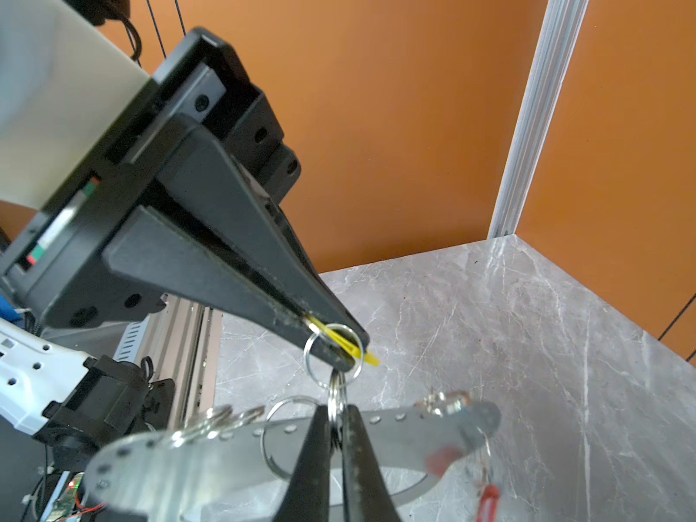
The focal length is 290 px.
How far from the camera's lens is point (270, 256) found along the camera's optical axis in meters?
0.09

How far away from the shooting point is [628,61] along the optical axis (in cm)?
45.9

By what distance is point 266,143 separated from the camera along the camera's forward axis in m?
0.13

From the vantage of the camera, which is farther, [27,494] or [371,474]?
[27,494]

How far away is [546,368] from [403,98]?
0.48 meters

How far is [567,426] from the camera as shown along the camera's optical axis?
0.40 m

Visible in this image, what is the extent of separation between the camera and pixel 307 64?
463 mm

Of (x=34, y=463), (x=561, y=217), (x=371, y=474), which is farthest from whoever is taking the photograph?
(x=561, y=217)

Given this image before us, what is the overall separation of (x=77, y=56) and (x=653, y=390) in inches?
25.50

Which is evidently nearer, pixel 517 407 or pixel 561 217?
pixel 517 407

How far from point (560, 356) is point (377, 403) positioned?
0.30 meters

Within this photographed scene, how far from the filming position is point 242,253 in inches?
3.43

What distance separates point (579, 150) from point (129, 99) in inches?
27.41

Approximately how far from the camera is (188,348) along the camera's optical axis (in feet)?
1.66

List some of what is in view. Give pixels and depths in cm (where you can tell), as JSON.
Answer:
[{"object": "blurred red key", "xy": [489, 497], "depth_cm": 33.5}, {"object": "keyring", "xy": [209, 424]}]

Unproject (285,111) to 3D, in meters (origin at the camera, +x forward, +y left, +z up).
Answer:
(0.490, 0.108, 0.240)

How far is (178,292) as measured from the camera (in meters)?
0.09

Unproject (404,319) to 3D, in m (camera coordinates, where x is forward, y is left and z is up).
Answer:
(0.543, -0.101, -0.099)
